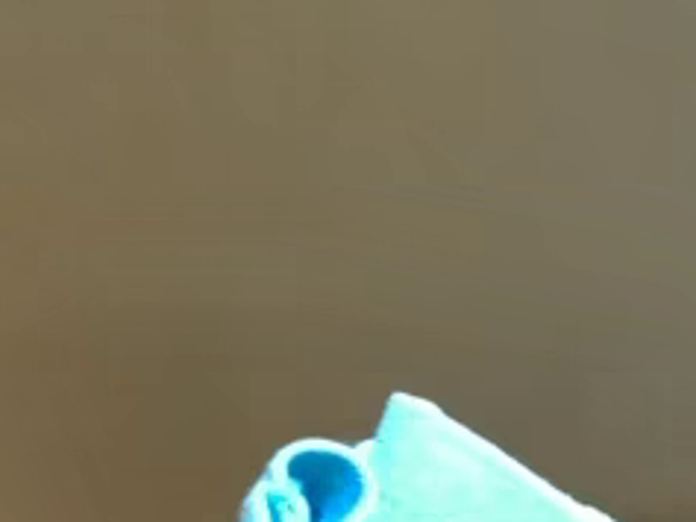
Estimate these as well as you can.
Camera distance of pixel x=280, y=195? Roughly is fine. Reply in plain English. The camera sees pixel x=280, y=195 at a depth of 45 cm.
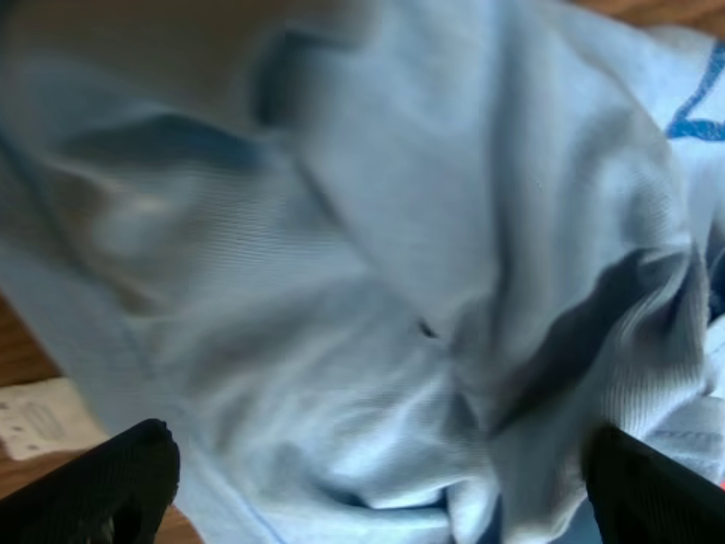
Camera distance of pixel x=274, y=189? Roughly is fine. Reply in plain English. The camera sees pixel x=274, y=189 at a depth of 11 cm.
